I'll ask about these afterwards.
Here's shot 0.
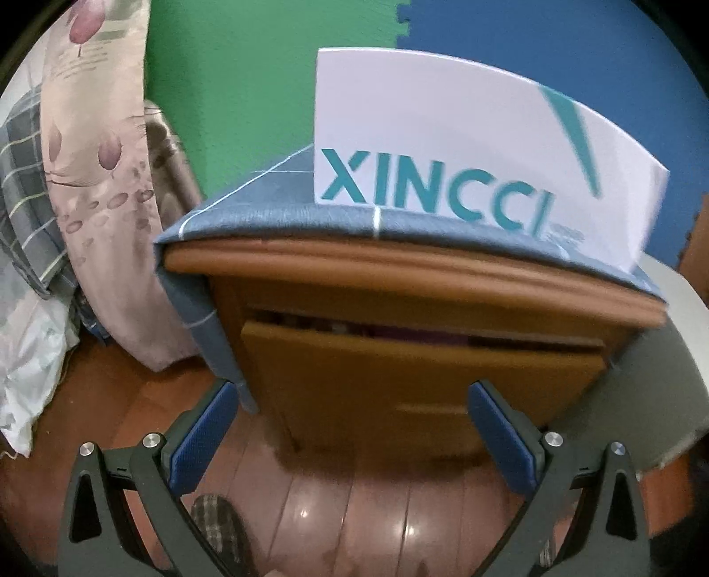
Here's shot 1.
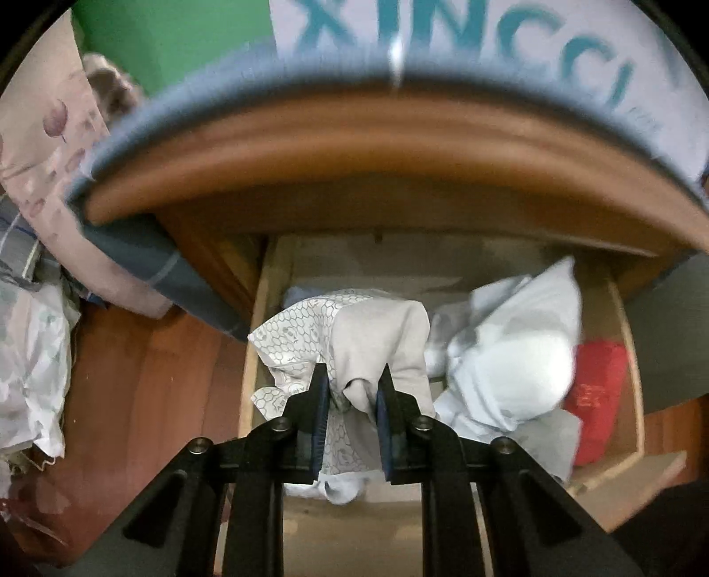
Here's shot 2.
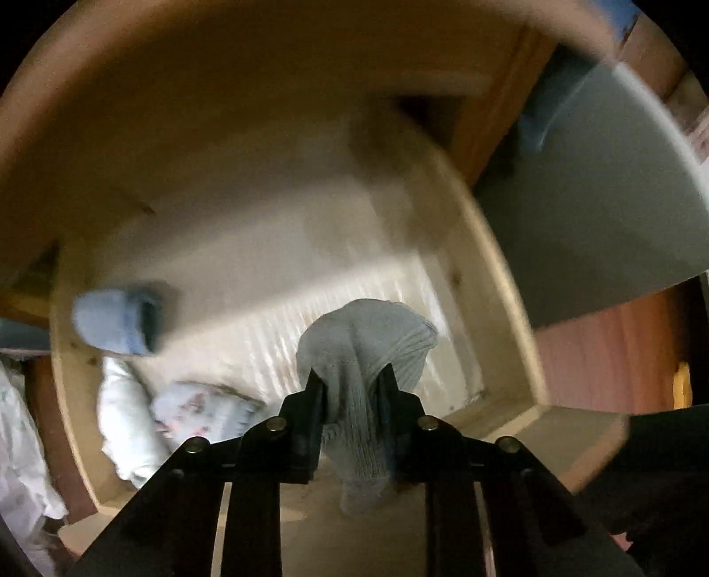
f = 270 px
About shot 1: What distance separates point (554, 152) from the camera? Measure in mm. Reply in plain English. Point (554, 152) is at a depth of 60 mm.
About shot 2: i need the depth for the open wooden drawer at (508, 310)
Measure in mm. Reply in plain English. The open wooden drawer at (508, 310) is at a depth of 145 mm.
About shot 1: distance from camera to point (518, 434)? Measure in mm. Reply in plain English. In camera coordinates, point (518, 434) has a depth of 184 mm.
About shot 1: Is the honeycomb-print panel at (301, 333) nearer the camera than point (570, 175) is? no
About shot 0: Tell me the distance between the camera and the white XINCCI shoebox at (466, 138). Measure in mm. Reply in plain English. Along the camera's viewing axis, the white XINCCI shoebox at (466, 138) is 137 mm out.
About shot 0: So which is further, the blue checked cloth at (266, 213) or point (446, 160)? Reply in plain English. In terms of distance to the camera, between the blue checked cloth at (266, 213) and point (446, 160) the larger belongs to the blue checked cloth at (266, 213).
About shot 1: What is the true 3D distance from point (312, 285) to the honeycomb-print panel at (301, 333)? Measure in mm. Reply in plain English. The distance of point (312, 285) from the honeycomb-print panel at (301, 333) is about 127 mm.
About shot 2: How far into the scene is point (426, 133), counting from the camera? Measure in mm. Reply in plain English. Point (426, 133) lies at roughly 171 mm from the camera.
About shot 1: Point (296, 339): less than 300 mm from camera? yes
